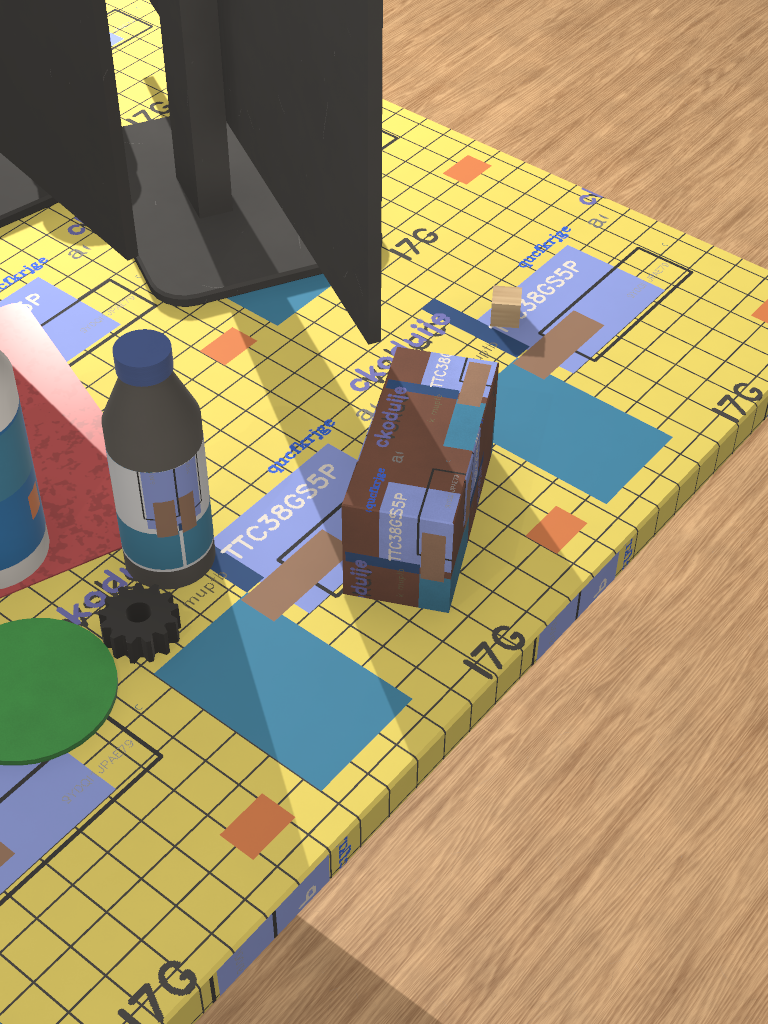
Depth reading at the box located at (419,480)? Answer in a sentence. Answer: From the lens, the box located at (419,480) is about 869 mm away.
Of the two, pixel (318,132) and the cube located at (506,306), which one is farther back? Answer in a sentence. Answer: Ranking pixel (318,132) and the cube located at (506,306) by depth, the farther comes out as the cube located at (506,306).
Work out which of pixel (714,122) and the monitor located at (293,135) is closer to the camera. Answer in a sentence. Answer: Of pixel (714,122) and the monitor located at (293,135), the one in front from the camera's view is the monitor located at (293,135).
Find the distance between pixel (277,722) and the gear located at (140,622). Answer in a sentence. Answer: The direct distance between pixel (277,722) and the gear located at (140,622) works out to 95 mm.
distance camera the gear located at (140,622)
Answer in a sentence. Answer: The photo places the gear located at (140,622) at a depth of 872 mm.
